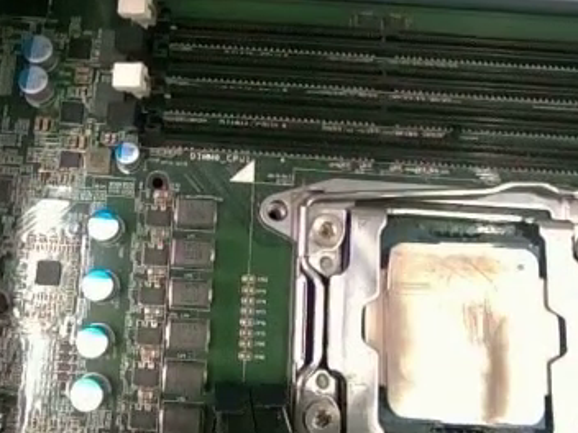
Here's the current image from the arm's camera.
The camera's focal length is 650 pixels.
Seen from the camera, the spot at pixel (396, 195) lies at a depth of 17.7cm.
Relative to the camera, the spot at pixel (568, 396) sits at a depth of 17.2cm.
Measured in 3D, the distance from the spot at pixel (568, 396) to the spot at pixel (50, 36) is 16.5cm.
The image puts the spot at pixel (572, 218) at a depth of 18.2cm.
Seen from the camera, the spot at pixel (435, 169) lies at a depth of 18.2cm.
